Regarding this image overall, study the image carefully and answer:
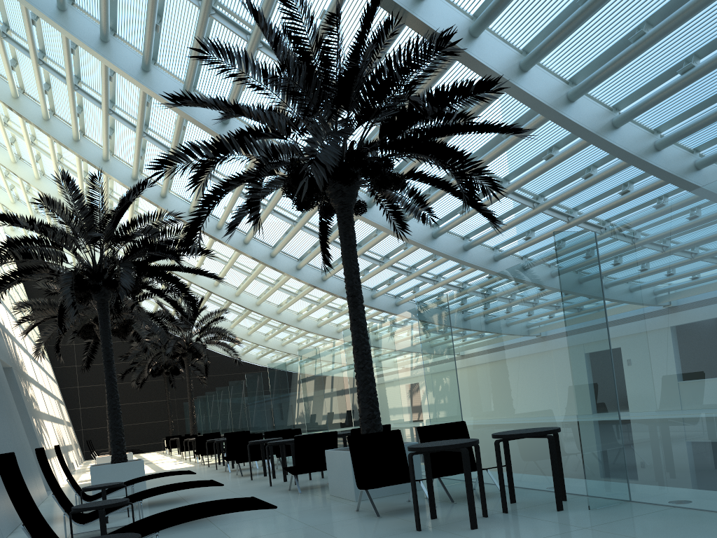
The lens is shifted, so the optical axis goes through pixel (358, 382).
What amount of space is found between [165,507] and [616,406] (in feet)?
22.2

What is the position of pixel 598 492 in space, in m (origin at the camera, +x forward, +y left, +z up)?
(5.73, -2.25, -1.03)

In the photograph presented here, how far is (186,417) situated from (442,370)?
1118 inches

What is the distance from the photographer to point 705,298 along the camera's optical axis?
4.97 meters

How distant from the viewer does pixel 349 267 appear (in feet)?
28.4

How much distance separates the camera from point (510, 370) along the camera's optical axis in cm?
742

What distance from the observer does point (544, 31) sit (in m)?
9.12

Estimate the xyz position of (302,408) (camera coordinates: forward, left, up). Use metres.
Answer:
(15.40, 1.40, -0.66)

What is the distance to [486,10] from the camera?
28.5 ft

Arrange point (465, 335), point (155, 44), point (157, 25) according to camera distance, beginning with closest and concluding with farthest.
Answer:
point (465, 335), point (157, 25), point (155, 44)

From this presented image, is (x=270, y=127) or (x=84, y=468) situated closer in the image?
(x=270, y=127)

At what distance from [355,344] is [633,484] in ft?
13.6

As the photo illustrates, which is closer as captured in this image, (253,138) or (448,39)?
(448,39)

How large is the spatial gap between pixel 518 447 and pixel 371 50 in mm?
4831

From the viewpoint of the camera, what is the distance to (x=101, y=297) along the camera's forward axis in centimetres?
1268

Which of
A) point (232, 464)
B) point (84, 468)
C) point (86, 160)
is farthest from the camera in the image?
point (84, 468)

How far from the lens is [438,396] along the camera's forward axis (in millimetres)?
8417

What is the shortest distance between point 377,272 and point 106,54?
9.16 meters

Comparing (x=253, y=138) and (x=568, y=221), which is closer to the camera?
(x=253, y=138)

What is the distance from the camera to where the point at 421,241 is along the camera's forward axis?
1555 cm

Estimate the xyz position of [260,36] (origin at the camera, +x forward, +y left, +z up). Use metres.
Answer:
(10.81, 1.74, 6.14)

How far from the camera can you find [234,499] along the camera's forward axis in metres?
5.89

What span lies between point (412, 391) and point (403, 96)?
452cm
